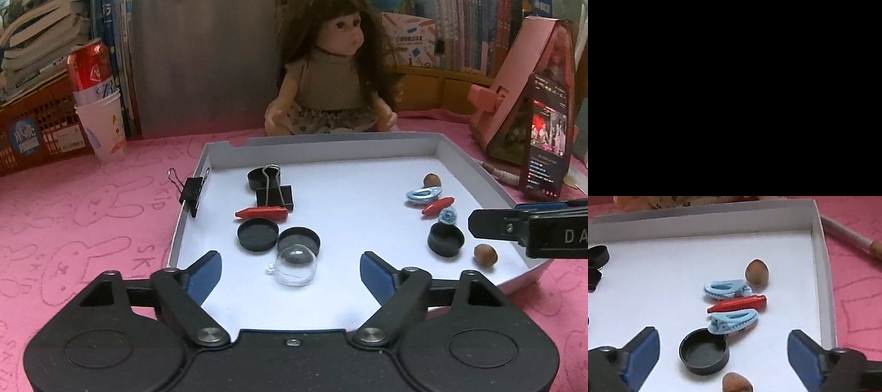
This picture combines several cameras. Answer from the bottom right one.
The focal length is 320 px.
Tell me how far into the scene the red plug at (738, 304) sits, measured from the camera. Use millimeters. 236mm, roughly.
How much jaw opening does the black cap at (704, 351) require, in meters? 0.034m
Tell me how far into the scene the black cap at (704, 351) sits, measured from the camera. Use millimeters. Around 212mm.
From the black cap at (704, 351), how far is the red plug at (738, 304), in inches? They're about 1.8in apart.
